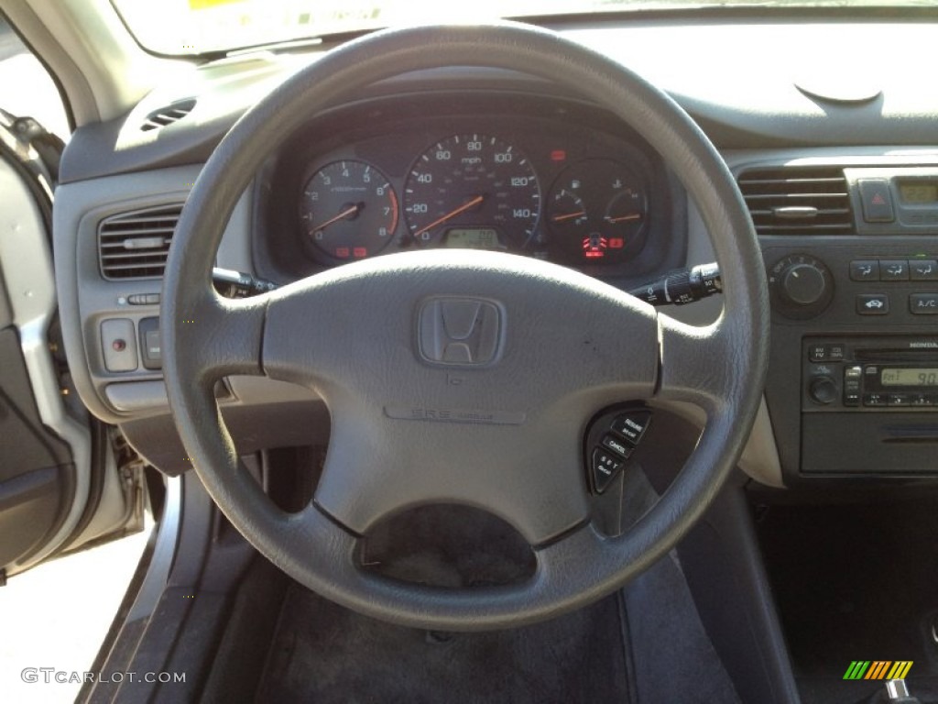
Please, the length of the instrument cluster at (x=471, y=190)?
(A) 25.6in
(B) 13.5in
(B) 13.5in
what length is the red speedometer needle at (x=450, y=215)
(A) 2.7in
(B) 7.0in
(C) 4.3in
(A) 2.7in
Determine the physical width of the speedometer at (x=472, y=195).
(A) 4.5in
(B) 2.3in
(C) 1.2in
(A) 4.5in
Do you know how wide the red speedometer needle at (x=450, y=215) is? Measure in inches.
0.2in
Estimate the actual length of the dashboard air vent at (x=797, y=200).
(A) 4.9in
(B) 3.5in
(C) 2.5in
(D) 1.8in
(B) 3.5in
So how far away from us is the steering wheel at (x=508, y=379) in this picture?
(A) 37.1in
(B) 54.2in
(A) 37.1in
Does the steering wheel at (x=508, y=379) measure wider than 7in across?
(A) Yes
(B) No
(A) Yes
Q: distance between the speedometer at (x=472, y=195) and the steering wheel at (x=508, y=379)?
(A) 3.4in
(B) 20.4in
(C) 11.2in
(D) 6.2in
(C) 11.2in
